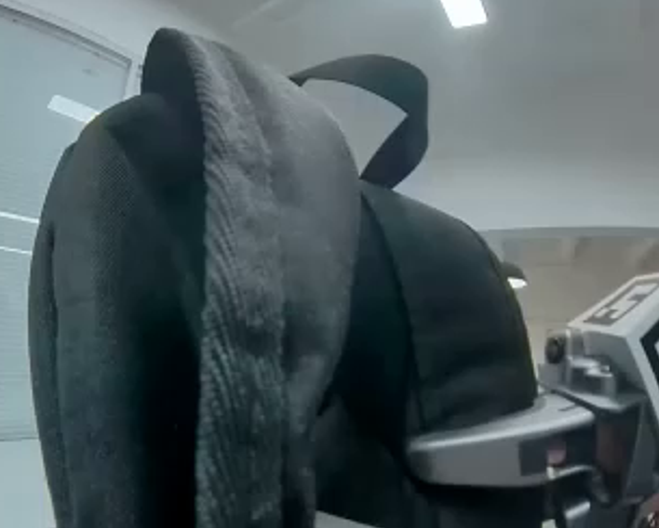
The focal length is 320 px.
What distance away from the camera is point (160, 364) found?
2.21 inches

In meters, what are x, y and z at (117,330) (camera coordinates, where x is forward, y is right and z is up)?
(0.053, -0.041, -0.011)

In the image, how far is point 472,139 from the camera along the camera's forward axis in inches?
114.52

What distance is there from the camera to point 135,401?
5.0 cm

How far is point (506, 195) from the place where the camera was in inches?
120.54

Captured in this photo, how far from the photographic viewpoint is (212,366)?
0.173 ft

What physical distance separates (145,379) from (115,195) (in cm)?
4.2

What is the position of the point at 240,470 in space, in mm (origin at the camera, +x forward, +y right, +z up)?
(48, -14, -36)

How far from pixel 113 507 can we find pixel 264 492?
3.1 cm

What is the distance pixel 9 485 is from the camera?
0.377 m

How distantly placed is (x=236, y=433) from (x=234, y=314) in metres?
0.022

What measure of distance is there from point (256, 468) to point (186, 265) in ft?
0.147

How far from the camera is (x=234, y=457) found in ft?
0.159

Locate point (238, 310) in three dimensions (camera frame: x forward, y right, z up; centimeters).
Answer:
(5.8, -1.6, -0.8)

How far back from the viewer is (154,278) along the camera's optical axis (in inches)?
2.44

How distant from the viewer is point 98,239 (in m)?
0.057
